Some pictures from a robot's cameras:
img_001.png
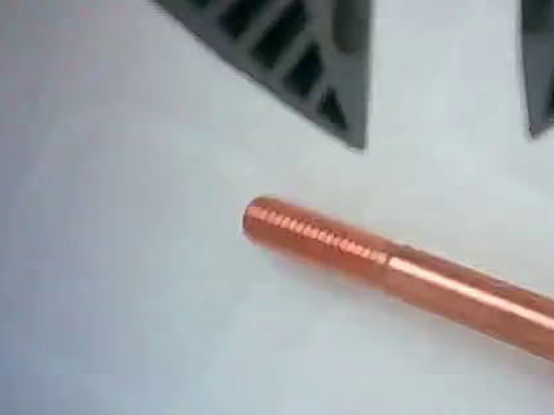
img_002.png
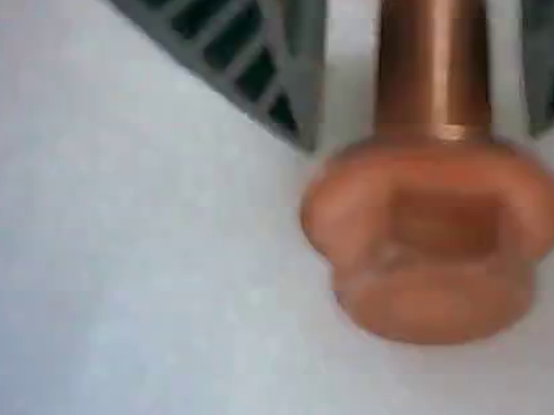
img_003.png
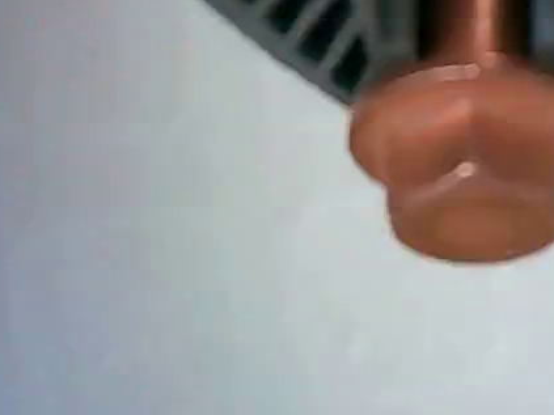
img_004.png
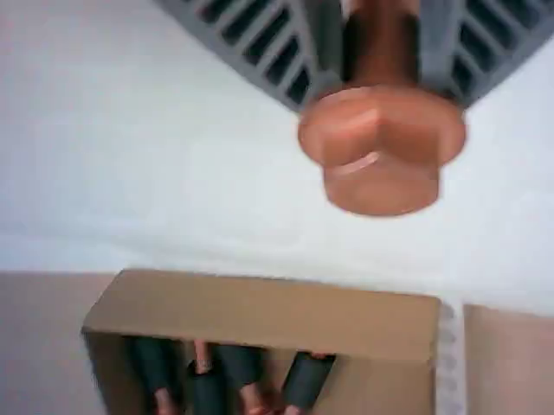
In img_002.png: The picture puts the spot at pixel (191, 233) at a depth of one hundred forty-five millimetres.
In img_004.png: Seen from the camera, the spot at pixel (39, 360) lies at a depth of two hundred fifty-nine millimetres.
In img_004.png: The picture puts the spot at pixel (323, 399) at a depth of two hundred sixty millimetres.
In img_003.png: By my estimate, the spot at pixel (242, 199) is three hundred fifty-two millimetres from the camera.
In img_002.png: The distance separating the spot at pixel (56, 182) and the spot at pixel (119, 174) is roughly fifteen millimetres.
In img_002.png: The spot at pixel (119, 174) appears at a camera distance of one hundred forty-two millimetres.
